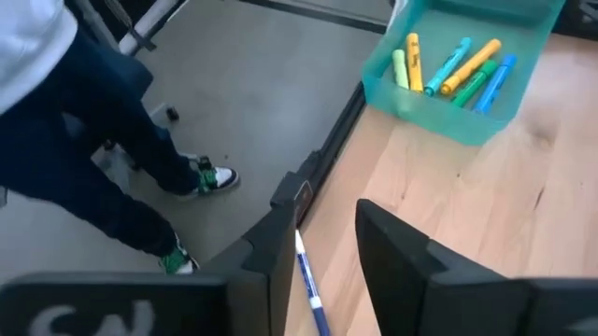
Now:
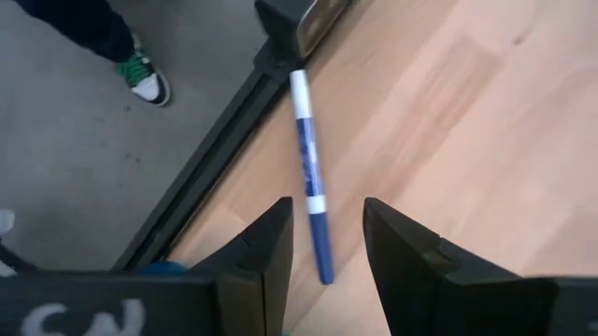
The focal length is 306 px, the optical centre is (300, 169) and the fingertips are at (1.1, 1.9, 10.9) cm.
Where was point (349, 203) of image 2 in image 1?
[335, 303]
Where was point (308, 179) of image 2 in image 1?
[309, 288]
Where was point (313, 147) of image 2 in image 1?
[308, 269]
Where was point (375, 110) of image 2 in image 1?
[338, 243]
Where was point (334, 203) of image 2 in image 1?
[325, 303]
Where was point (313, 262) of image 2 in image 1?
out of view
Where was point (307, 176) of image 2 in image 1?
[308, 286]
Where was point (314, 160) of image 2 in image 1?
[310, 276]
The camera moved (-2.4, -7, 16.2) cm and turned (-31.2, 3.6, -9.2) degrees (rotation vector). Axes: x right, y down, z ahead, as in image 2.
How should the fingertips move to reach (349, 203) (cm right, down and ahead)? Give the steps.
In image 1: (335, 303)
Lens distortion: small
Without the rotation = (335, 303) rotated by (31.2, -3.6, 9.2) degrees = (306, 131)
Parallax in y = 131 - 203 = -72 px
Pixels from centre = 131 - 169 = -38 px
Depth = (focal length · move down - pixels from centre · move ahead) / parallax = (306 · (-7) - (-38) · 16.2) / (-72) = (-2142 - (-615.6)) / (-72) = -1526.4 / (-72) = 21.2 cm
Right of the camera = (x - centre x) · depth / focal length = (349 - 300) · 21.2 / 306 = 3.4 cm
Down from the camera = (y - centre y) · depth / focal length = (203 - 169) · 21.2 / 306 = 2.4 cm
Offset = (right, down, depth) - fingertips = (3.4, 2.4, 21.2) - (1.1, 1.9, 10.9) = (2.3, 0.5, 10.3) cm
Between the fingers? no
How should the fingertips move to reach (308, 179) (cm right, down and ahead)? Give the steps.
In image 1: (309, 288)
Lens distortion: small
Without the rotation = (309, 288) rotated by (31.2, -3.6, 9.2) degrees = (284, 114)
Parallax in y = 114 - 179 = -65 px
Pixels from centre = 114 - 169 = -55 px
Depth = (focal length · move down - pixels from centre · move ahead) / parallax = (306 · (-7) - (-55) · 16.2) / (-65) = (-2142 - (-891)) / (-65) = -1251 / (-65) = 19.2 cm
Right of the camera = (x - centre x) · depth / focal length = (308 - 300) · 19.2 / 306 = 0.5 cm
Down from the camera = (y - centre y) · depth / focal length = (179 - 169) · 19.2 / 306 = 0.6 cm
Offset = (right, down, depth) - fingertips = (0.5, 0.6, 19.2) - (1.1, 1.9, 10.9) = (-0.6, -1.3, 8.3) cm
Between the fingers? no
